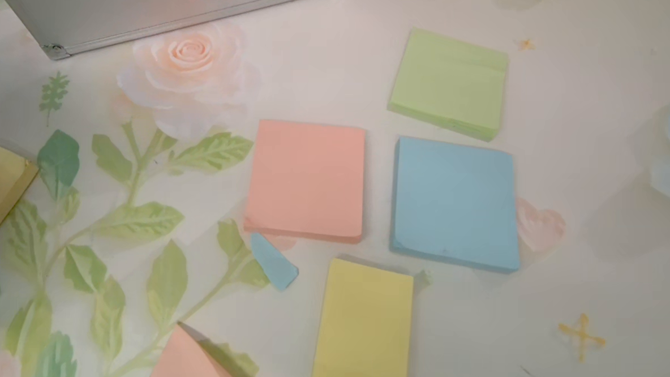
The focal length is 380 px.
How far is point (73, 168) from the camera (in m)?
0.275
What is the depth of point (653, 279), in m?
0.242
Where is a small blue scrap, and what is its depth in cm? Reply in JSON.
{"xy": [280, 271], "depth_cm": 24.6}
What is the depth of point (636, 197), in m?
0.264
